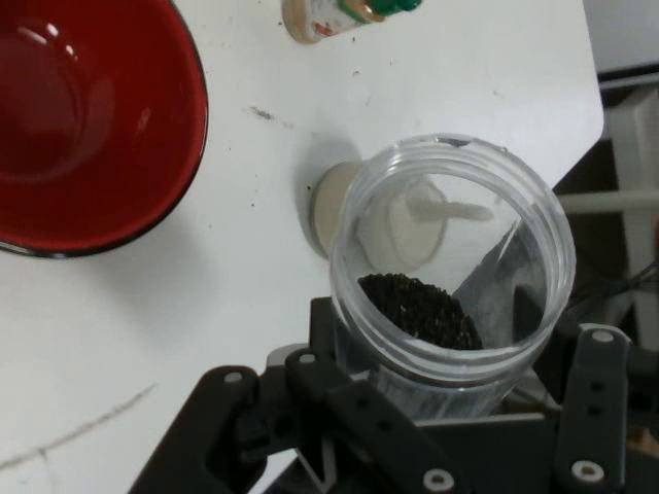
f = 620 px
Prompt: The surface at [642, 164] nearer to the lens than the surface at [56, 216]?
Response: no

Prompt: How much more distant than the surface at [56, 256] is the surface at [246, 261]?
Response: about 151 millimeters

Prompt: How far from the camera would you say the surface at [63, 451] is?
Response: about 344 millimeters

